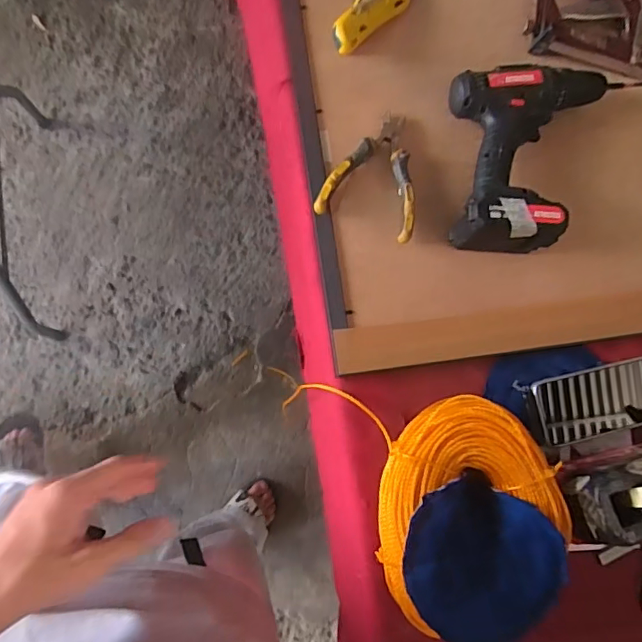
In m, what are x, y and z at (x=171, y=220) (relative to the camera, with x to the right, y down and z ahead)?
(-0.395, -0.264, 1.360)

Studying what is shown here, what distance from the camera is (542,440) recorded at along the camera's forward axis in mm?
586

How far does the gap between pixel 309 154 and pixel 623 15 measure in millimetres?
439

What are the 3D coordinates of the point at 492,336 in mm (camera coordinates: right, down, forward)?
(197, 19, 595)

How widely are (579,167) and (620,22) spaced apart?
0.189 metres

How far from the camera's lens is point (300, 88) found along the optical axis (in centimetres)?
60.9

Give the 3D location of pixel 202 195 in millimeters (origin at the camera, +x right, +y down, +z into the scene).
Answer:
(-318, -332, 1383)

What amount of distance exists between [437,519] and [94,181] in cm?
126.8

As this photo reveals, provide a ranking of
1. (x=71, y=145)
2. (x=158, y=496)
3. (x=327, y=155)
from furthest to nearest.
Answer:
(x=71, y=145) → (x=158, y=496) → (x=327, y=155)

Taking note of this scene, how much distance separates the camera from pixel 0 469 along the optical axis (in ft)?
3.614

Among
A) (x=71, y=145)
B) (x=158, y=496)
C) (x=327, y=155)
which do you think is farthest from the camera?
(x=71, y=145)

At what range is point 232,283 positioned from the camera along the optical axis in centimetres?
135.5

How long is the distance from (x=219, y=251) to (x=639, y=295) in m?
0.985

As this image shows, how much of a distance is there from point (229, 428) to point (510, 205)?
962mm

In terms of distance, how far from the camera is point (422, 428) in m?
0.522

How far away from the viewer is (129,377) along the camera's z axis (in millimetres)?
1286

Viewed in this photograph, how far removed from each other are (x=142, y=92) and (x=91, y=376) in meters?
0.775

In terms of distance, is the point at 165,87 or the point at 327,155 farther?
the point at 165,87

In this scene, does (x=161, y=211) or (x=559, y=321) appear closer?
(x=559, y=321)

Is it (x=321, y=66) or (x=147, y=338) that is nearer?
(x=321, y=66)

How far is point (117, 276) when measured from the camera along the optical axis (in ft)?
4.342

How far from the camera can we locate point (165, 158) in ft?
4.549

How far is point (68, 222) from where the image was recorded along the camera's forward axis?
134.2 cm
